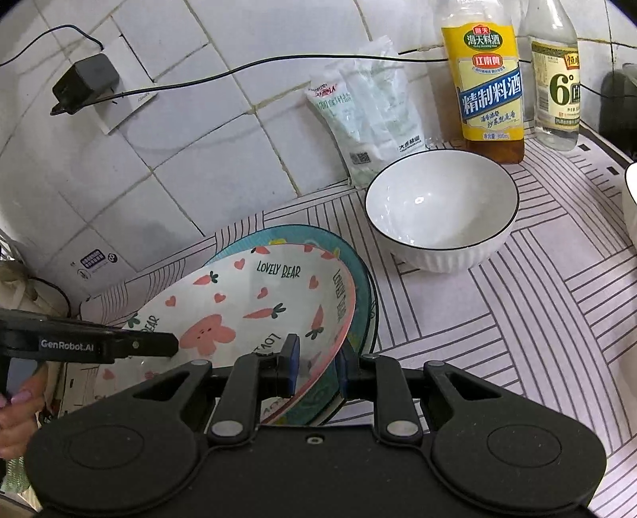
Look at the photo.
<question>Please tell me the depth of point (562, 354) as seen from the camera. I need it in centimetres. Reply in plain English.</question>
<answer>In camera coordinates, point (562, 354) has a depth of 13.8 cm.</answer>
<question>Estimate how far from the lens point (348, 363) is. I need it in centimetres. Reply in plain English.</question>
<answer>Along the camera's viewing axis, point (348, 363) is 10.2 cm out.</answer>
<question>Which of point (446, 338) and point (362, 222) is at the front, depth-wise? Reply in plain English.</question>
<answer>Between point (446, 338) and point (362, 222), the one that comes first in depth is point (446, 338).</answer>
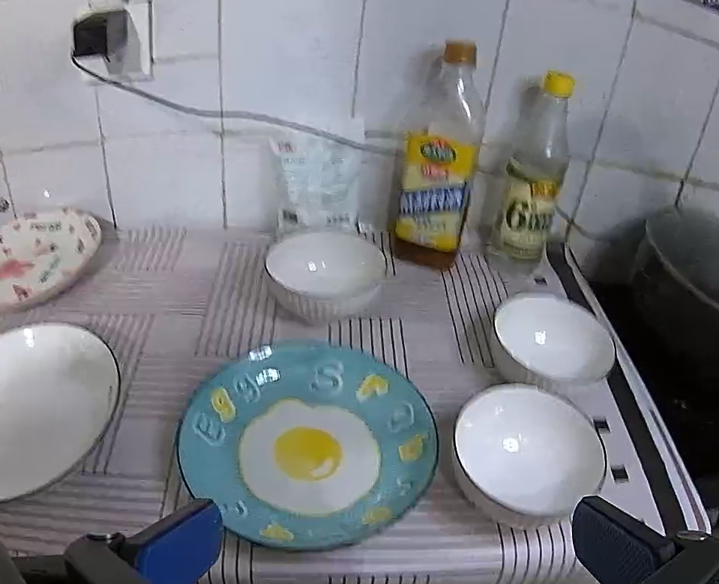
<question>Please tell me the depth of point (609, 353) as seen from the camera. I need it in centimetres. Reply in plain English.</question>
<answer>In camera coordinates, point (609, 353) has a depth of 48.6 cm.</answer>
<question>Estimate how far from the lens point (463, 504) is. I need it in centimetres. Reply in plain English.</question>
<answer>Along the camera's viewing axis, point (463, 504) is 39.4 cm out.</answer>
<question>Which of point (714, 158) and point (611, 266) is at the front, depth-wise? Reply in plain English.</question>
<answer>Between point (714, 158) and point (611, 266), the one that comes first in depth is point (714, 158).</answer>
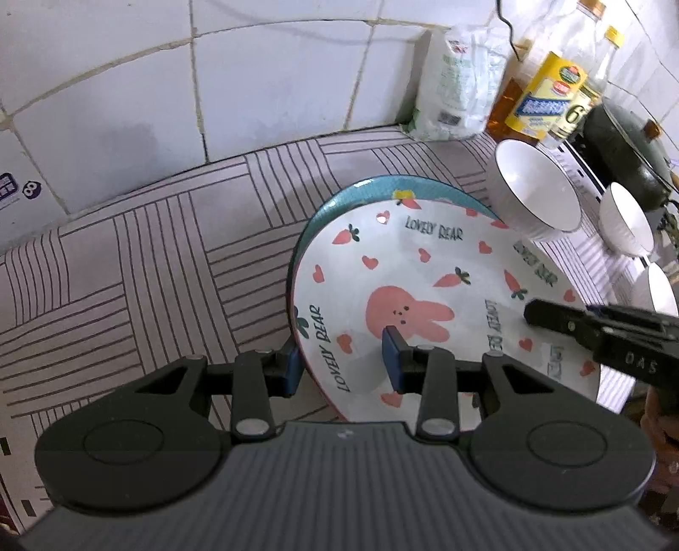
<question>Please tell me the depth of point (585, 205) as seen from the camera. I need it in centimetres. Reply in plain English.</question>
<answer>In camera coordinates, point (585, 205) has a depth of 37.0 cm.</answer>
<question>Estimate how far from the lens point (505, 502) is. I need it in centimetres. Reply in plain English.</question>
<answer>Along the camera's viewing axis, point (505, 502) is 3.8 cm out.</answer>
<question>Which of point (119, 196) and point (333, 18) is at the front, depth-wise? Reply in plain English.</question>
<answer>Between point (119, 196) and point (333, 18), the one that comes first in depth is point (333, 18).</answer>
